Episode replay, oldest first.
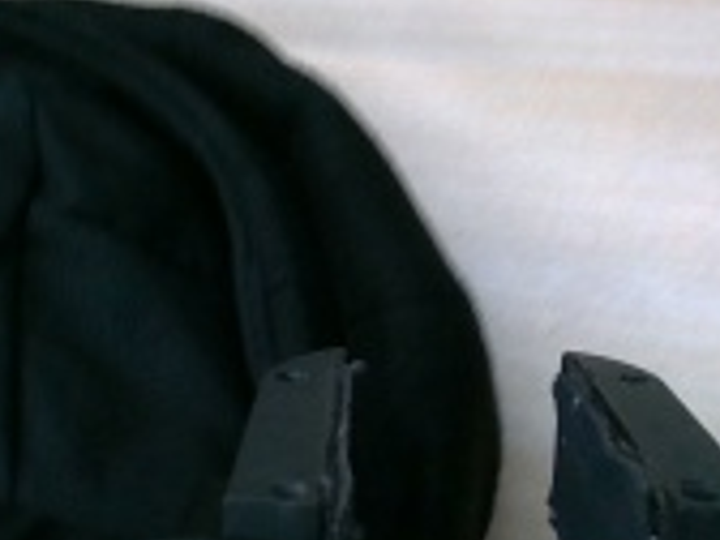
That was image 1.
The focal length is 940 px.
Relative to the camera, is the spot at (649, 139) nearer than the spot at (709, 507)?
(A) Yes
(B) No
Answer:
B
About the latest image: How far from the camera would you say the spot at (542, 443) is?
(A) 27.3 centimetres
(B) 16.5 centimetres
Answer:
B
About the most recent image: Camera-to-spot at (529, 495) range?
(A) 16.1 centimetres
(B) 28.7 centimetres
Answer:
A
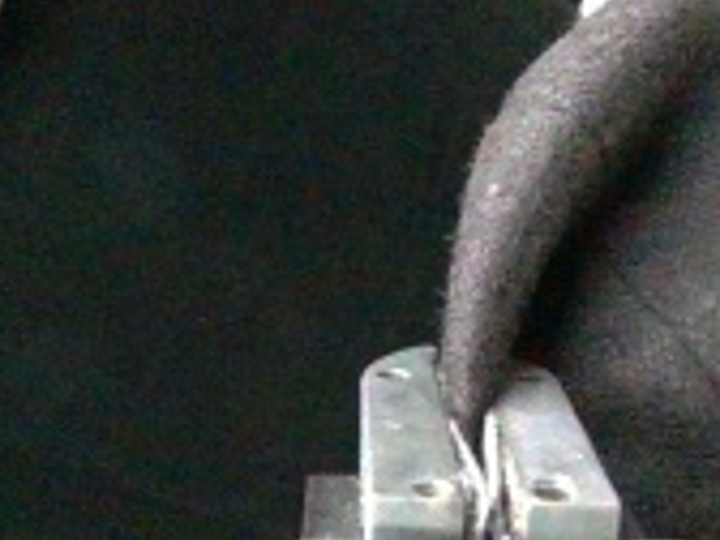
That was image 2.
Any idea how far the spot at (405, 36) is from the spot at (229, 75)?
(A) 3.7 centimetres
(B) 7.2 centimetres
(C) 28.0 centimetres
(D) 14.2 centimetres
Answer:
C
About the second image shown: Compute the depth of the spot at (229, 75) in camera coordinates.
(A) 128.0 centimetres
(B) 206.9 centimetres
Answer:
A
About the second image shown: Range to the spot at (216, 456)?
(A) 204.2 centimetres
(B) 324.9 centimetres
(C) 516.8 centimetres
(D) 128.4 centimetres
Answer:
D
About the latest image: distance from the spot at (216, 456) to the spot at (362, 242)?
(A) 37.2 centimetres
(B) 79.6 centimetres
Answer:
A
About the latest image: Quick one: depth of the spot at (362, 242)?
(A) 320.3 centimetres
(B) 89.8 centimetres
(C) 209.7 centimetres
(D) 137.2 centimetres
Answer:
D
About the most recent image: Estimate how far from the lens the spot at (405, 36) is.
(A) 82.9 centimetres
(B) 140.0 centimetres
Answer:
B
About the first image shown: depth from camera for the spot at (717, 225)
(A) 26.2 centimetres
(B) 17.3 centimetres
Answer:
B
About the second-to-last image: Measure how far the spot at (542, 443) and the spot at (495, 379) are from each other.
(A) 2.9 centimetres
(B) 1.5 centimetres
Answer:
B
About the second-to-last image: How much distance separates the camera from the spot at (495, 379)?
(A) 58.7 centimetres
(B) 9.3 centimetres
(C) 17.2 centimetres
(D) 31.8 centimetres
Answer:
C
